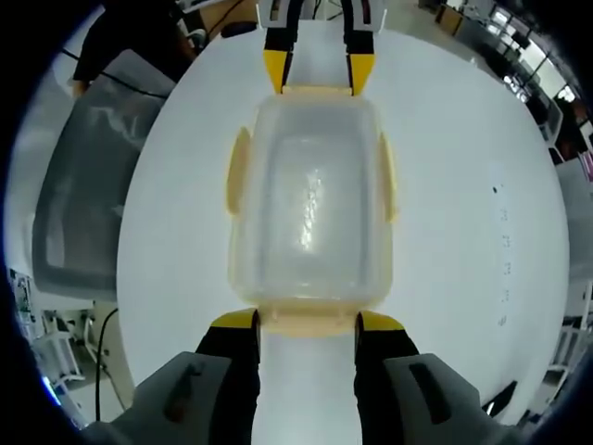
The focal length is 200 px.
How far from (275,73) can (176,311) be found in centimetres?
26.7

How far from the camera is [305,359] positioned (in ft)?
0.547

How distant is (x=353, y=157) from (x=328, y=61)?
0.209 m

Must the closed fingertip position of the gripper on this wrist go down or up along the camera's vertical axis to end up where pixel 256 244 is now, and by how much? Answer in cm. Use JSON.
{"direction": "up", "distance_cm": 3.8}

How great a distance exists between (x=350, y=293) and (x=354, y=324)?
7.0 cm

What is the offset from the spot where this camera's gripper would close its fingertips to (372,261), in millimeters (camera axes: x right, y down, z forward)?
(53, -21, 52)

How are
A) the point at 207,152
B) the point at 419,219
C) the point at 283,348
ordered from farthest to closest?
1. the point at 207,152
2. the point at 419,219
3. the point at 283,348

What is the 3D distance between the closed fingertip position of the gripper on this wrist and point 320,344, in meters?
0.075

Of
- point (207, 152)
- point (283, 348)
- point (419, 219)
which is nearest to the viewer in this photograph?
point (283, 348)

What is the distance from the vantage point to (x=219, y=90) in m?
0.241

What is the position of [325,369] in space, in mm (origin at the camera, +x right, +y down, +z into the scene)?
(21, 148, 163)

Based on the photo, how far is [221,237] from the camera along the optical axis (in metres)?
0.193

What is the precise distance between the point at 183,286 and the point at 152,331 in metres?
0.097

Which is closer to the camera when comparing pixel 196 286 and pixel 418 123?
pixel 196 286

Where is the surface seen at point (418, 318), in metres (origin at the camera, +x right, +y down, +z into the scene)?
(0.121, 0.100, 0.169)

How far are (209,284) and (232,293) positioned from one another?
1.08 inches

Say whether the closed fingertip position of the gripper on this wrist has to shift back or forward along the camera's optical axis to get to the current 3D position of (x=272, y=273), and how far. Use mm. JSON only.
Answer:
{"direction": "forward", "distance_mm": 52}

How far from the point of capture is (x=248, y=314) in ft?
0.324

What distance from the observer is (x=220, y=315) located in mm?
178

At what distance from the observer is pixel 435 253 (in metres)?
0.182

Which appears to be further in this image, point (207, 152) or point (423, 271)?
point (207, 152)

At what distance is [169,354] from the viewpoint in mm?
166

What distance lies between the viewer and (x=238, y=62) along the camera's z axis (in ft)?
0.844

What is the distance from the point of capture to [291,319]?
10.8 cm

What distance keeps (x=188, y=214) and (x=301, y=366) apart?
0.684ft

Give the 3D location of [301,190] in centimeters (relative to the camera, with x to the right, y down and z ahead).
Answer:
(-0.4, -3.5, 19.4)
